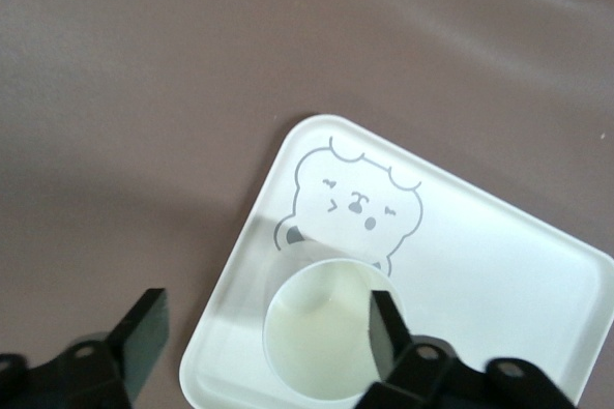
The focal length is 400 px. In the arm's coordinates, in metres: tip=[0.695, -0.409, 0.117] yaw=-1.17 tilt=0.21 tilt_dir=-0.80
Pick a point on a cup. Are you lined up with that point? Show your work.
Cup: pixel (325, 359)
Going straight down, the gripper lands at: (246, 254)
Gap right in the picture ~ 0.038 m
Gap up in the picture ~ -0.046 m
Picture right, in the arm's axes = (cos(yaw), sin(yaw)) = (cos(-1.17), sin(-1.17)) = (0.390, -0.921)
Picture up, in the arm's axes = (-sin(yaw), cos(yaw)) = (0.921, 0.390)
Move = gap right * picture right + gap up * picture up = 0.038 * (0.390, -0.921) + (-0.046) * (0.921, 0.390) = (-0.028, -0.053) m
New position = tip + move = (0.695, -0.409) + (-0.028, -0.053) = (0.667, -0.462) m
Distance to move = sqrt((-0.028)**2 + (-0.053)**2) = 0.060 m
Lined up (within 0.02 m)? 0.060 >= 0.02, so no
